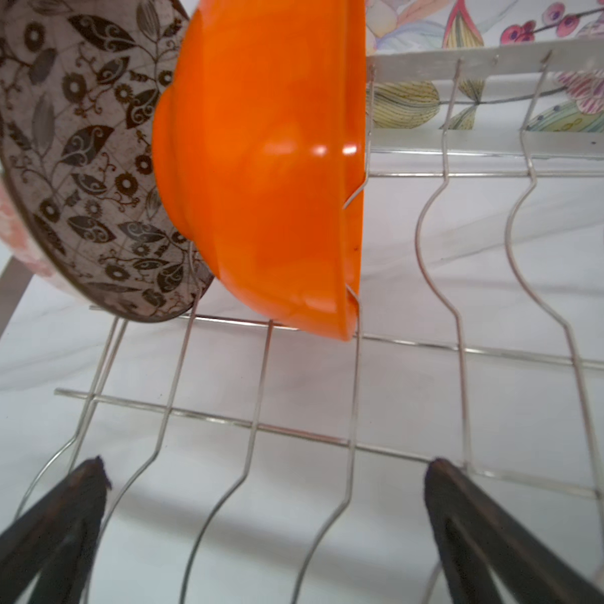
Question: Moving the dark patterned bowl seen at (x=60, y=70) the least distance sideways to touch a side border, which border, left or right, would it touch?
Answer: left

Question: Does the dark patterned bowl seen at (x=60, y=70) appear somewhere other than left of the photo's centre?
Answer: no

